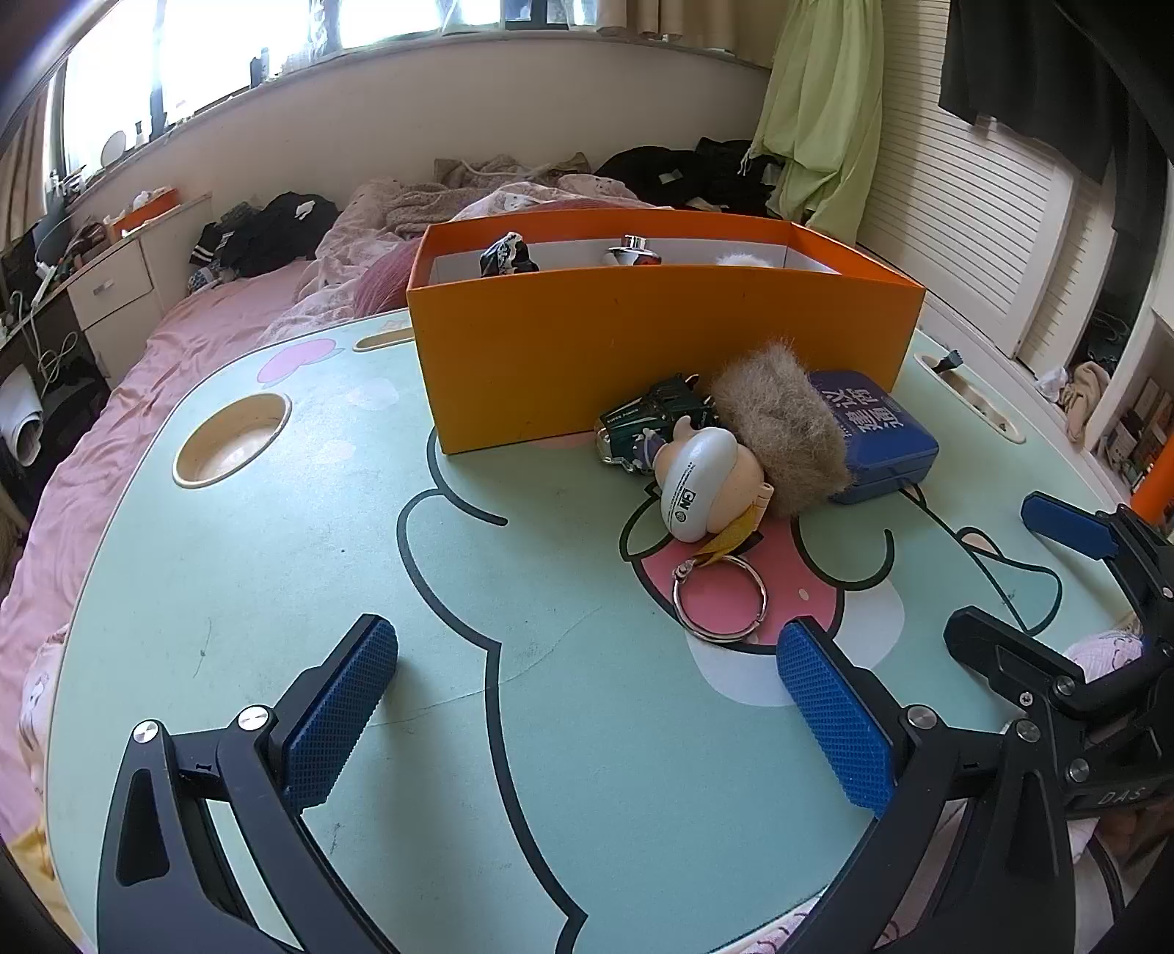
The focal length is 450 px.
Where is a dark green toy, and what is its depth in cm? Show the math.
Position in the image: (657, 415)
Endpoints: (601, 456), (702, 398)
Size in the image = sqrt((702 - 601)^2 + (456 - 398)^2) = 116 px
Real size: about 4.2 cm
Depth = focal length * real size / size in the image = 450 * 4.2 / 116 = 16.3 cm
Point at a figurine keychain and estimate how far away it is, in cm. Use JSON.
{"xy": [701, 485], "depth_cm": 12.3}
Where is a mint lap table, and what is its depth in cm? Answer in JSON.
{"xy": [294, 558], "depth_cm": 13.4}
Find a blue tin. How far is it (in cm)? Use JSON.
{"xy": [874, 441], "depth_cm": 14.8}
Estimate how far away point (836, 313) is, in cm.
16.7
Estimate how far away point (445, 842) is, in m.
0.077
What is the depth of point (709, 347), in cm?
16.5
